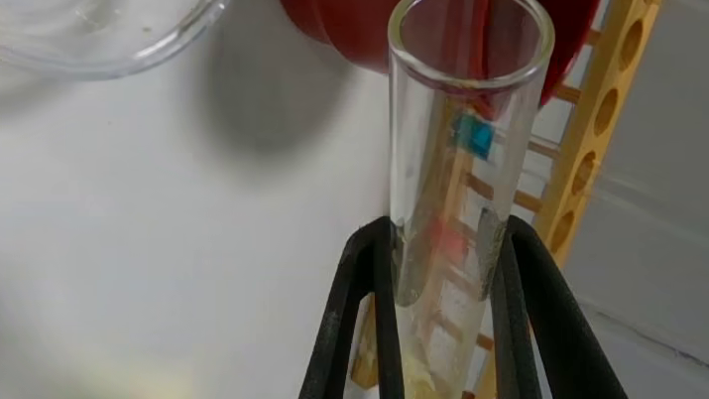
[request] Depth-wise, which is further back, the point at column 246, row 258 or the point at column 680, row 81?
[reply] point at column 680, row 81
[request] Give me the depth of the point at column 644, row 310. Use cm. Just the number.
[reply] 48.2
[request] distance the point at column 680, row 81 and the point at column 113, row 328
Use cm. Just the number.
[reply] 41.3
[request] Give an estimate of the distance between the point at column 644, row 310 and the point at column 259, row 231. Use cm. Just the number.
[reply] 34.3
[request] I'd like to know which is nearer the camera: the point at column 602, row 45 or the point at column 113, row 328.
[reply] point at column 113, row 328
[request] The point at column 108, row 153 or the point at column 259, row 231: which one is farther away from the camera?
[reply] point at column 259, row 231
[request] How far are the point at column 602, row 45 and the point at column 108, row 153 from each other, in cm? Just the number.
[reply] 20.0
